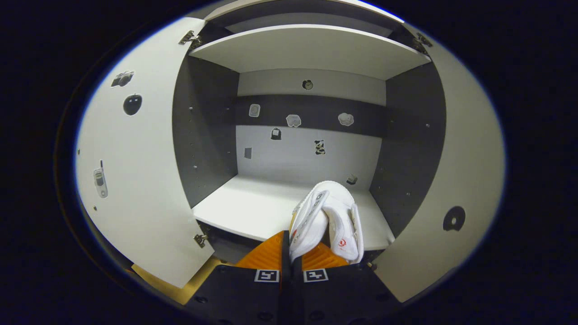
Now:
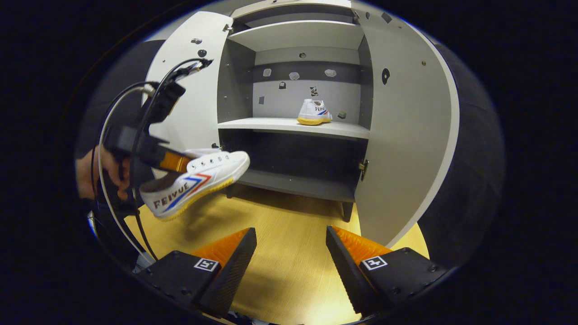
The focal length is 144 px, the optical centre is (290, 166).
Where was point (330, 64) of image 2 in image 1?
[346, 103]
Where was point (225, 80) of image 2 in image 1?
[188, 138]
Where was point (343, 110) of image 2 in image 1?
[354, 174]
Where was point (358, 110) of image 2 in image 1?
[372, 174]
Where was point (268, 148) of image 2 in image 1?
hidden
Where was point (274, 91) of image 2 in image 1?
[265, 141]
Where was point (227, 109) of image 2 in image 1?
[200, 180]
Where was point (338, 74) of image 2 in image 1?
[356, 121]
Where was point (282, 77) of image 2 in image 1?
[275, 120]
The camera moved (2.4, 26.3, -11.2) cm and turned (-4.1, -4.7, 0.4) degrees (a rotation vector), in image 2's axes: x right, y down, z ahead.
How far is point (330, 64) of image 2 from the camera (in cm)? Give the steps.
Match in image 1: (346, 103)
Lens distortion: too large to triangulate
Depth ≈ 44.9 cm
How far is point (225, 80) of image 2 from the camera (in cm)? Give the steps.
Match in image 1: (188, 138)
Lens distortion: too large to triangulate
Depth ≈ 39.3 cm
